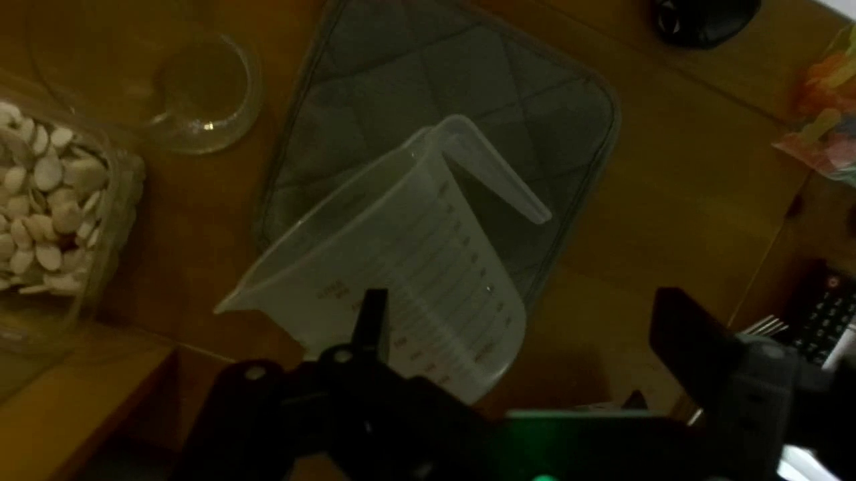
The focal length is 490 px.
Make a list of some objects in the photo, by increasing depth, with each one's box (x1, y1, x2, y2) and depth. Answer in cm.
1. clear plastic container: [0, 87, 144, 354]; 30.6 cm
2. clear glass cup: [27, 0, 263, 154]; 31.0 cm
3. gray quilted pot holder: [255, 0, 620, 309]; 31.8 cm
4. black remote control: [780, 263, 856, 365]; 35.1 cm
5. metal fork: [687, 315, 788, 426]; 36.1 cm

